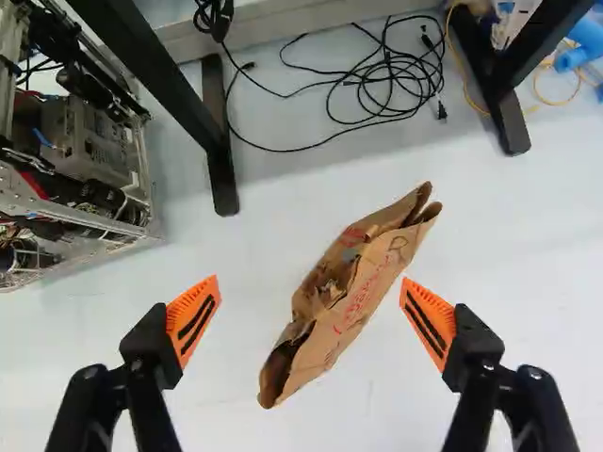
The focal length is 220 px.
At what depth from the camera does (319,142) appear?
0.724 m

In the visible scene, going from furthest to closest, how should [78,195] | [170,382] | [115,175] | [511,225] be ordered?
[511,225] > [115,175] > [78,195] > [170,382]

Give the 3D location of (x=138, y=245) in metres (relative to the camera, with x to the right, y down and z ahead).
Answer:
(-0.469, 0.026, 0.605)

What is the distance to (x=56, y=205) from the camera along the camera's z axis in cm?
36.8

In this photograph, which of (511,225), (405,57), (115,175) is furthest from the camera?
(405,57)

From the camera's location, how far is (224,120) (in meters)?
0.746

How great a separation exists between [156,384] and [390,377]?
0.636 m

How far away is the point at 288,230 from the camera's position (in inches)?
26.62

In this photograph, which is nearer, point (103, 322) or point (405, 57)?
point (103, 322)

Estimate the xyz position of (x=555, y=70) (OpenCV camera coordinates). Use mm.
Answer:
(823, -560, 714)

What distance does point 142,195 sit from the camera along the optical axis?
634 mm

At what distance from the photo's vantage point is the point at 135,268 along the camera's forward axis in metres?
0.685

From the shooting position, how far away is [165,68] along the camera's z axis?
44.1 centimetres

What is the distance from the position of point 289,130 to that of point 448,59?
1.945 feet

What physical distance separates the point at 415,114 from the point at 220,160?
2.080 ft

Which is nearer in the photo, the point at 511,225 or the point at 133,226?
the point at 133,226

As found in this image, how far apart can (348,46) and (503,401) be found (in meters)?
1.016

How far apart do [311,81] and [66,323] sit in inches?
43.56

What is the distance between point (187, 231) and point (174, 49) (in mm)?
638

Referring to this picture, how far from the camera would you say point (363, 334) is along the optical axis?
0.608 meters

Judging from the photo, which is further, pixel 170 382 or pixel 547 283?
pixel 547 283

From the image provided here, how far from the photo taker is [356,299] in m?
0.449

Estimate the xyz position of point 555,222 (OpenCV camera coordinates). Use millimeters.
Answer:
(702, -38, 629)
